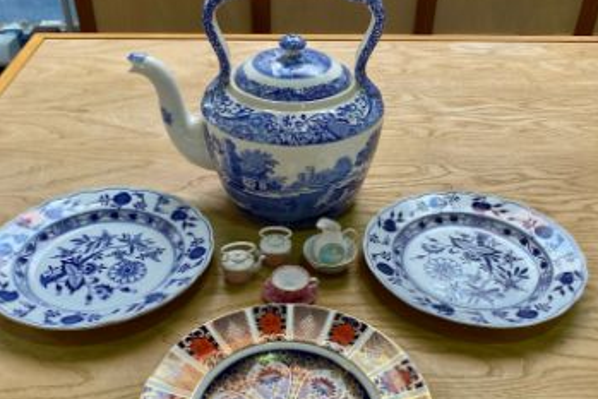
> How far from the camera would you say the spot at (50, 173) is? Use inches. Leave out the unit.
47.2
> How far from the camera would you say the teapot lid is? Use inches. Leave out the unit.
39.7
> How far from the camera would you say the spot at (170, 213) is? Use inches. Leave out the unit.
43.6
> How far from the camera would you say the blue and white plate at (95, 257) is? Use inches. Leave out the unit.
41.7
> How far from the camera would you say the spot at (173, 321) is? Use inches. Leave out the unit.
39.1
> How far from the camera would you say the spot at (293, 136) is? Use inches. Leave out the unit.
39.2
> How far is the teapot lid at (292, 72) located from the spot at (50, 173)? Use inches. Leave out the unit.
14.3
